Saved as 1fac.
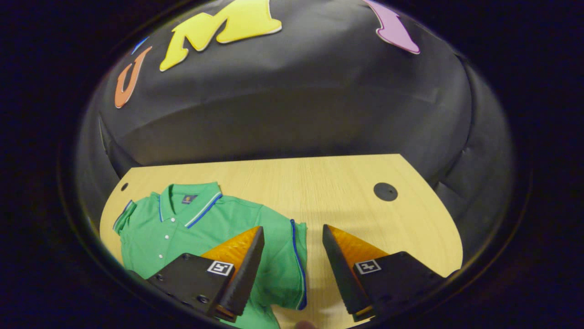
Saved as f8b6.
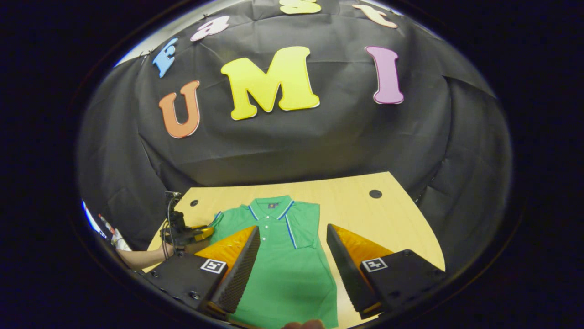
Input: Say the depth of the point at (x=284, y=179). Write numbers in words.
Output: twenty-eight inches
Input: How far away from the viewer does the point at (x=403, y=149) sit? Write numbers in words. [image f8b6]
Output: twenty-two inches
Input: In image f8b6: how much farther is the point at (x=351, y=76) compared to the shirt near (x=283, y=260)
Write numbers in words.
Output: three inches
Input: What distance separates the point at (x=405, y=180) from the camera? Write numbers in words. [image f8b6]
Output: twenty-six inches
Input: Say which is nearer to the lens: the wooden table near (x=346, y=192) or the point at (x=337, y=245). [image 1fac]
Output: the point at (x=337, y=245)
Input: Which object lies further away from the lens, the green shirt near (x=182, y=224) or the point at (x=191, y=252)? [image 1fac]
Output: the green shirt near (x=182, y=224)
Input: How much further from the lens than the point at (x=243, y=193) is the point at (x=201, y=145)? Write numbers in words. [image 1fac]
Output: three inches
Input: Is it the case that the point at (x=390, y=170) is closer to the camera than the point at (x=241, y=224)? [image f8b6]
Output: no
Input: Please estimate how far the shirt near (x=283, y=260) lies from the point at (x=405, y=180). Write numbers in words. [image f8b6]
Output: thirty-one inches
